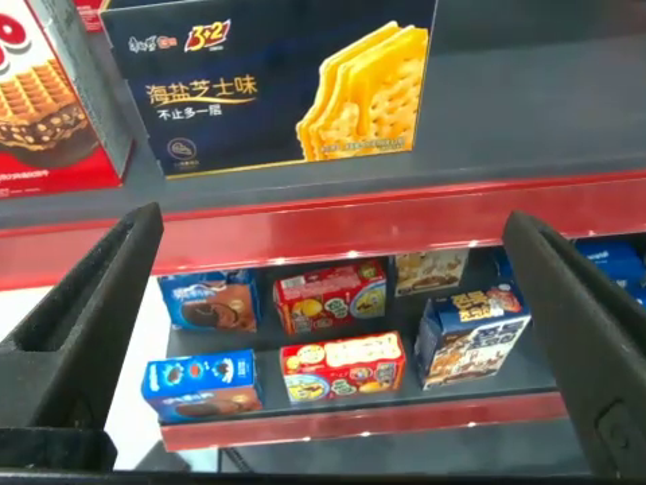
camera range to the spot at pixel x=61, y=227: 24.4 centimetres.
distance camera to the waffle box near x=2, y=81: 19.9 centimetres.
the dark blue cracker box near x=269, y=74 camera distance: 22.1 centimetres.
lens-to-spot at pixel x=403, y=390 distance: 54.5 centimetres.
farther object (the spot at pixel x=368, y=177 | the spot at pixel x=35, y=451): The spot at pixel x=368, y=177.
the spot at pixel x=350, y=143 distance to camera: 25.9 centimetres.
